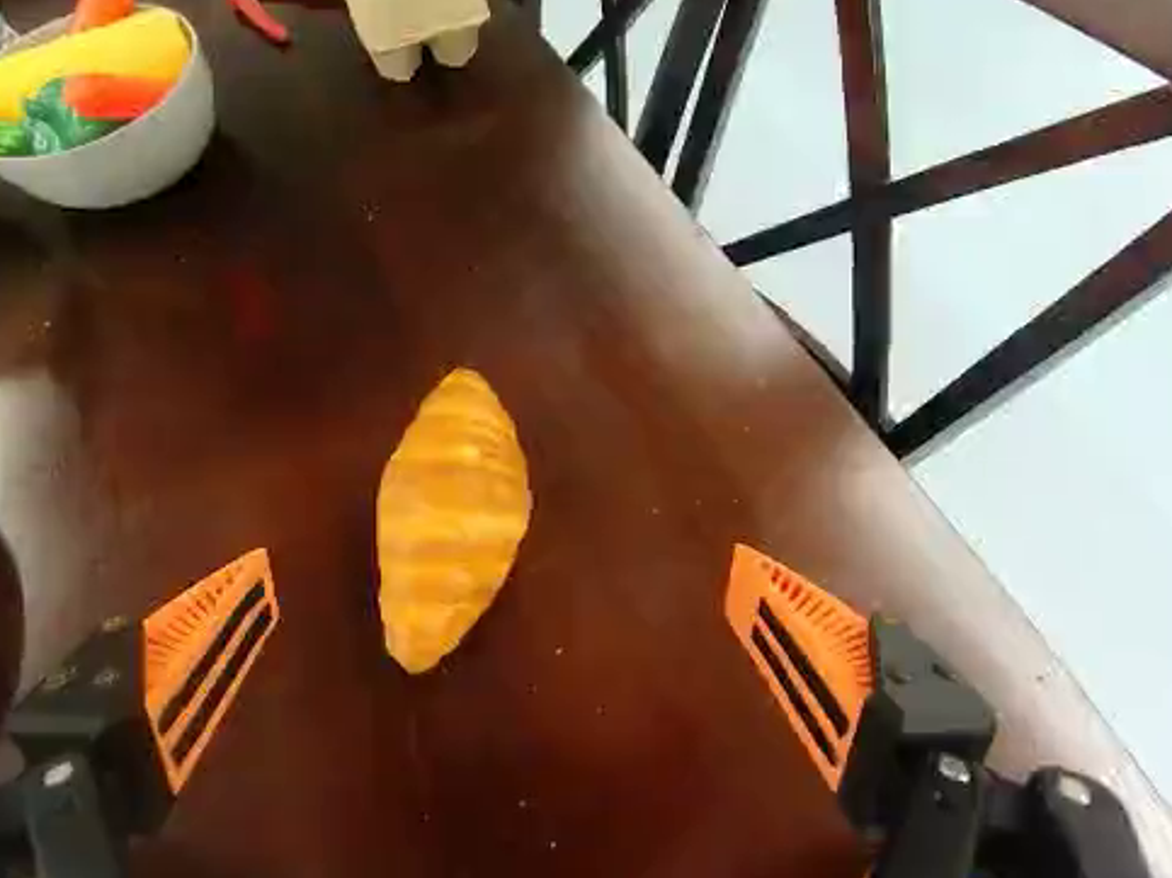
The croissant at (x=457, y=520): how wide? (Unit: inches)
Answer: I'd say 2.6 in.
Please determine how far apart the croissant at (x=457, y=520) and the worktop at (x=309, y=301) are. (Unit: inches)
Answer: Around 7.6 in.
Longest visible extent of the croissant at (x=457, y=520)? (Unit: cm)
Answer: I'd guess 12.5 cm.
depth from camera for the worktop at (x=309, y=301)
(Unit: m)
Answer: Approximately 0.355 m.
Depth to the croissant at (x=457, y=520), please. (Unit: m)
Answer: Roughly 0.241 m.
